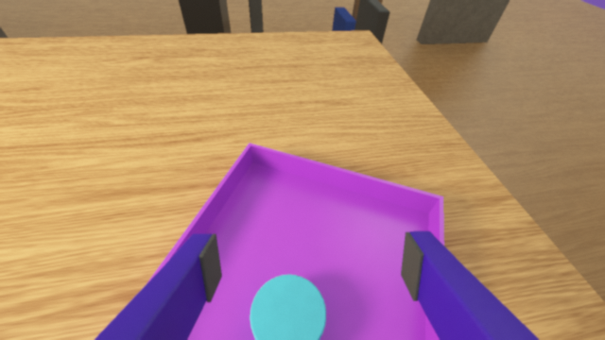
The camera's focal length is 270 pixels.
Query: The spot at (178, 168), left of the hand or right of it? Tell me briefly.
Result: Left, I think.
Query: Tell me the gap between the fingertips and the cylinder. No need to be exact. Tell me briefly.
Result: Something like 11 cm.
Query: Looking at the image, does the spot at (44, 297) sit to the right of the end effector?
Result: No
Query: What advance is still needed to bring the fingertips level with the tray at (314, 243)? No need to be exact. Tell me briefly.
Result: About 13 cm, forward only.
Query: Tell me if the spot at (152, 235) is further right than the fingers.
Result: No
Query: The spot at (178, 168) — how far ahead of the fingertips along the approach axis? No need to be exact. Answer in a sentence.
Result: The spot at (178, 168) is 20 cm ahead.
